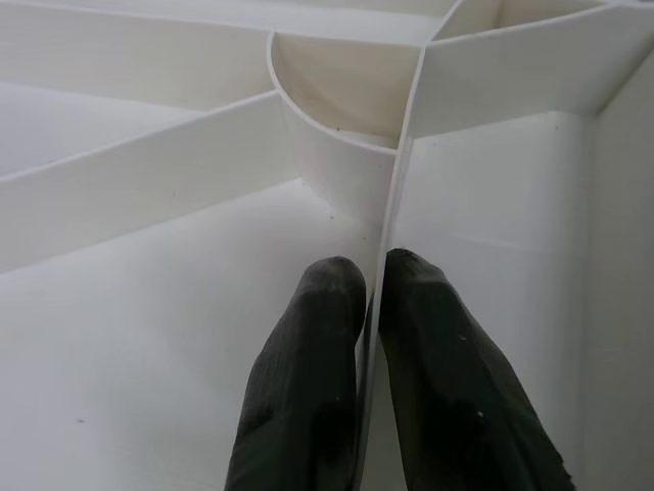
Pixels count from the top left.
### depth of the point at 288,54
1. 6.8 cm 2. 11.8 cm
2

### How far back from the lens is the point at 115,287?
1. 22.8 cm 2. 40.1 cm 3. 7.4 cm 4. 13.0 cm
4

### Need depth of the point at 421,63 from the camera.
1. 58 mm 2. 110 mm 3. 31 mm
2

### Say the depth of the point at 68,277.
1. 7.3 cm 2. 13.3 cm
2

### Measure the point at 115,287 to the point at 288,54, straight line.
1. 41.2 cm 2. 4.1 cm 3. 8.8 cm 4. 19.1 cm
3

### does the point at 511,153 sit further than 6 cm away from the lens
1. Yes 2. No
1

